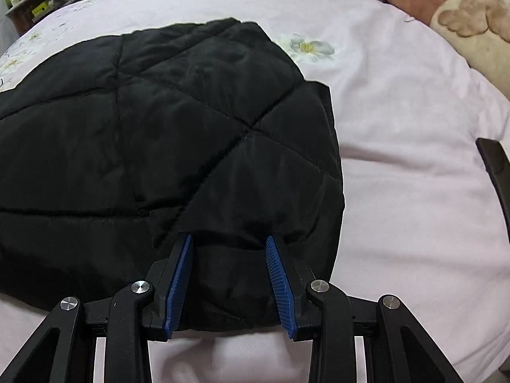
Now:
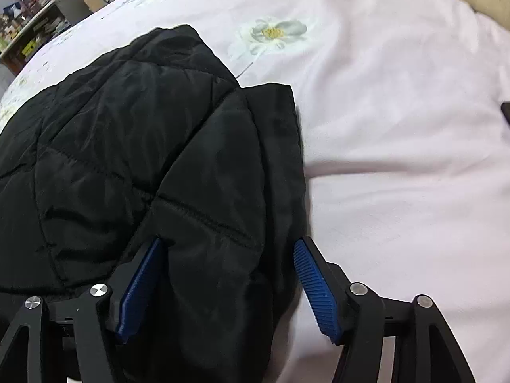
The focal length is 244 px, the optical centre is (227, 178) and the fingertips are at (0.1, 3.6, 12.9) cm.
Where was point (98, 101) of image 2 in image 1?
[188, 56]
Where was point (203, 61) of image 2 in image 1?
[279, 54]
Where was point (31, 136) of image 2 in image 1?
[106, 67]
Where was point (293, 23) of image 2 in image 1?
[323, 44]
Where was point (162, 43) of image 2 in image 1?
[243, 31]
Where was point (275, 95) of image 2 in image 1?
[322, 91]
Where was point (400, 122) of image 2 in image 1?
[400, 133]
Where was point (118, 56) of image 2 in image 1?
[198, 30]
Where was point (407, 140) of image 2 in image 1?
[405, 145]
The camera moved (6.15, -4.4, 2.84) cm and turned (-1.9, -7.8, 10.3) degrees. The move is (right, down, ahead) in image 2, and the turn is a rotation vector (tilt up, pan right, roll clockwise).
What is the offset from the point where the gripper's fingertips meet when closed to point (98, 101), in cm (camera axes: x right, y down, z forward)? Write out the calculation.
Same point in image 1: (188, 56)
Lens distortion: too large to triangulate
Depth by eye ≈ 13.8 cm
Right of the camera ≈ -8.4 cm
Down from the camera ≈ -5.1 cm
Offset = (right, down, depth) − fingertips = (-8.4, -5.1, 13.8) − (0.1, 3.6, 12.9) = (-8.5, -8.7, 0.9) cm
Between the fingers? no
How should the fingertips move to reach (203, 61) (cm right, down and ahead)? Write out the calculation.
Same point in image 1: (279, 54)
Lens distortion: significant, but it mostly cancels in the depth
Corrected for the turn = (279, 54) rotated by (1.9, 7.8, -10.3) degrees = (291, 28)
Disparity in x = 291 − 203 = 88 px
Pixels from centre = 291 − 227 = 64 px
Depth = (focal length × move right − pixels from centre × move ahead) / disparity = (244 × 6.15 − 64 × 2.84) / 88 = (1500.6 − 181.76) / 88 = 1318.84 / 88 = 15.0 cm
Right of the camera ≈ -1.6 cm
Down from the camera ≈ -7.9 cm
Offset = (right, down, depth) − fingertips = (-1.6, -7.9, 15.0) − (0.1, 3.6, 12.9) = (-1.7, -11.5, 2.1) cm
Between the fingers? no
